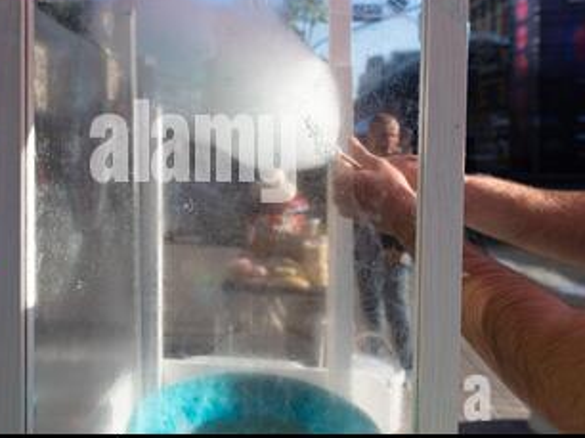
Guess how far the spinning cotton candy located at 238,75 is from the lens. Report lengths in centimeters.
120.2 cm

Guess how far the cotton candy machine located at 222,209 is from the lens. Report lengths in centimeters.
118.4 cm

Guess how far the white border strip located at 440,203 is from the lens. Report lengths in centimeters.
102.1 cm

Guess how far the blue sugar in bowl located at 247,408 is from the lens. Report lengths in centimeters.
134.2 cm

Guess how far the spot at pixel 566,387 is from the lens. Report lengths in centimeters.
98.2 cm

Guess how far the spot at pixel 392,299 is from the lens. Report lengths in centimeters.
114.3 cm

